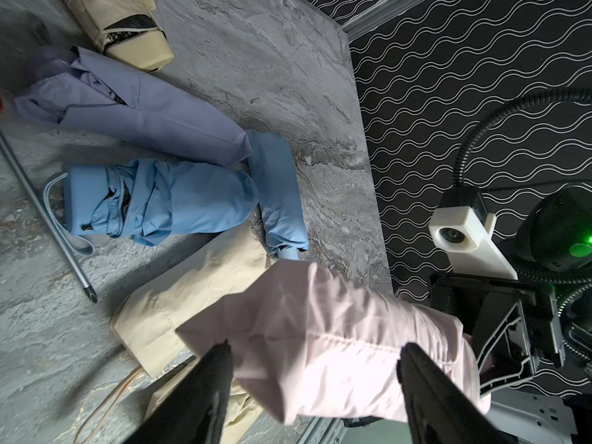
Q1. Which sits closer to the camera, the surface at (290,246) or the surface at (145,46), in this frame?
A1. Going with the surface at (145,46).

Q2. what is distance of the surface at (155,303) to the camera
(Unit: cm)
A2. Somewhere near 24.9 cm.

Q3. The surface at (295,108) and the surface at (62,231): which is further from the camera?
A3. That's the surface at (295,108).

